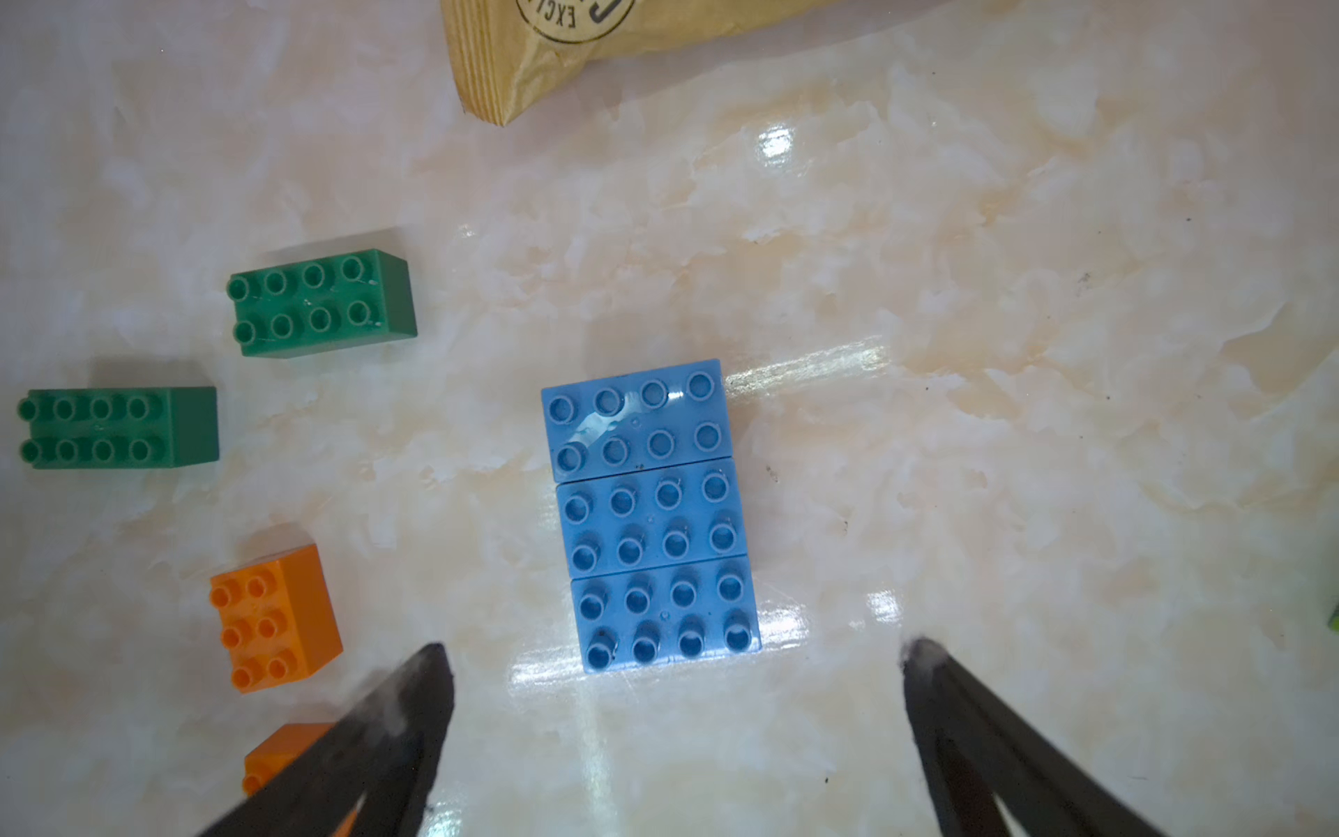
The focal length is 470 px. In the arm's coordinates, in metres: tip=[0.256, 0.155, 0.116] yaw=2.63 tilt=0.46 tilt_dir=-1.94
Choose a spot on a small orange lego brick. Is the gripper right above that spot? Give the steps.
Small orange lego brick: at (272, 600)
Where the gripper would land: (686, 563)
Gap right in the image: about -0.173 m
Gap up in the image: about -0.025 m
Image right, in the arm's axes = (cos(yaw), sin(yaw)) = (cos(2.63), sin(2.63)) = (-0.872, 0.490)
Image up, in the arm's axes = (-sin(yaw), cos(yaw)) = (-0.490, -0.872)
Move = gap right * image right + gap up * image up = -0.173 * (-0.872, 0.490) + (-0.025) * (-0.490, -0.872) = (0.163, -0.063) m
Target = tip + move = (0.256, 0.155) + (0.163, -0.063) = (0.419, 0.092) m
Length of the move = sqrt(0.163^2 + (-0.063)^2) = 0.175 m
Lined up (within 0.02 m)? 0.175 >= 0.02, so no
